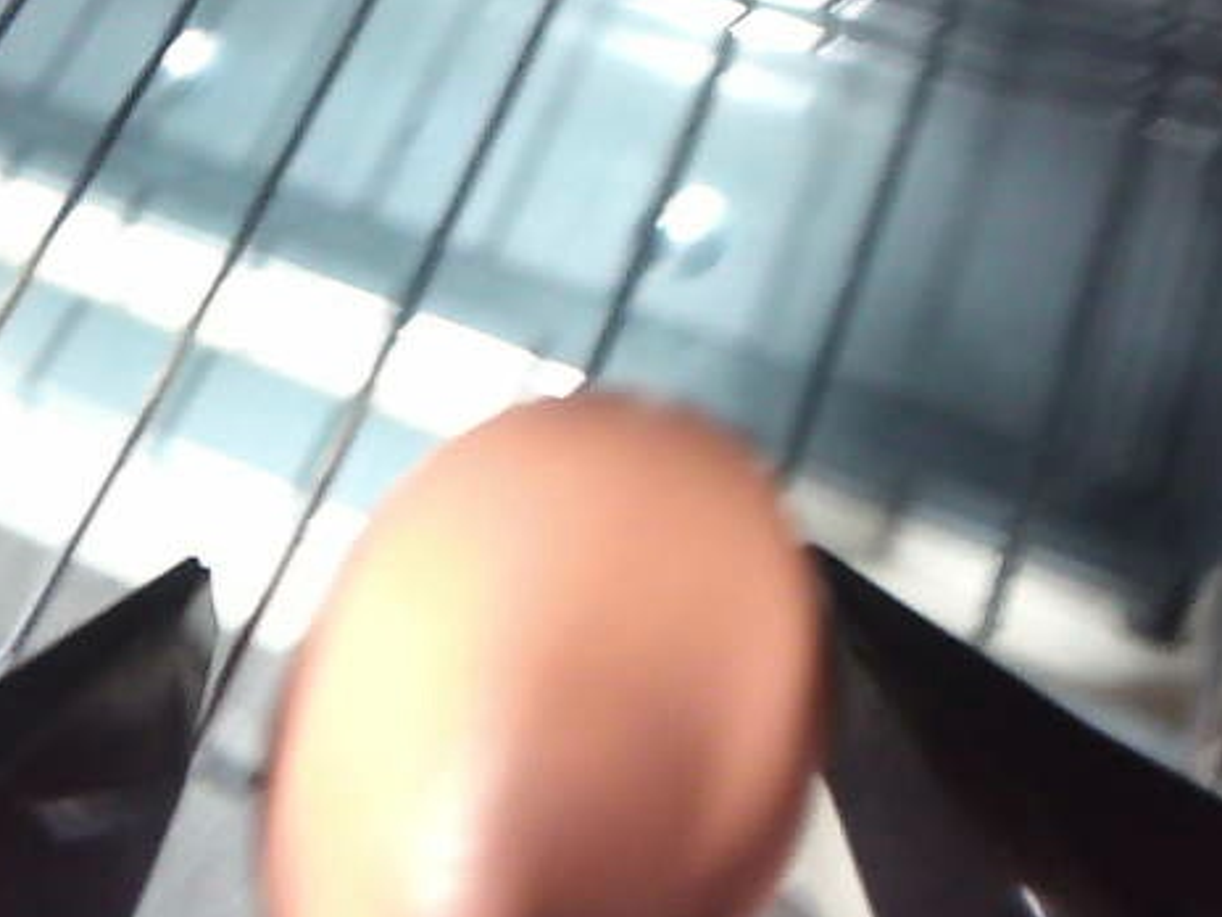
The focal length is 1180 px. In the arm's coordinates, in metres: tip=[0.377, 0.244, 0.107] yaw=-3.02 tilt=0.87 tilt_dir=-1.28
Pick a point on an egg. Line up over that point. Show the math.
Egg: at (551, 723)
Spot straight below the gripper: (509, 590)
Error right in the image ≈ 0.009 m
Error up in the image ≈ -0.018 m
Image right, in the arm's axes = (cos(yaw), sin(yaw)) = (cos(-3.02), sin(-3.02)) = (-0.993, -0.121)
Image up, in the arm's axes = (-sin(yaw), cos(yaw)) = (0.121, -0.993)
Move = error right × image right + error up × image up = 0.009 × (-0.993, -0.121) + (-0.018) × (0.121, -0.993) = (-0.011, 0.017) m
New position = tip + move = (0.377, 0.244) + (-0.011, 0.017) = (0.366, 0.261) m
Length of the move = √((-0.011)² + 0.017²) = 0.02025 m
Lined up before moving (within 0.02 m)? 0.02025 ≥ 0.02, so no
